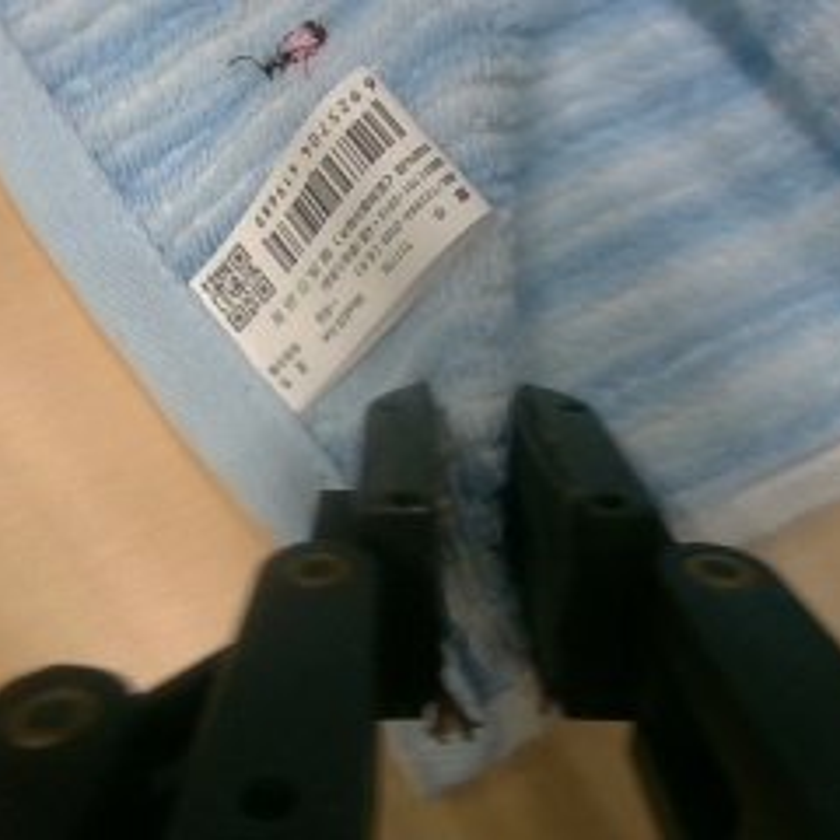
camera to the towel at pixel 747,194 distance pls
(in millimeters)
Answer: 123 mm.
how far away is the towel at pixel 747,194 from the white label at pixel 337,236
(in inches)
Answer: 3 in.
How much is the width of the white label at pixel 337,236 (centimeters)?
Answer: 4 cm.
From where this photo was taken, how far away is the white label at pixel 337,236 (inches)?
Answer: 5 in.
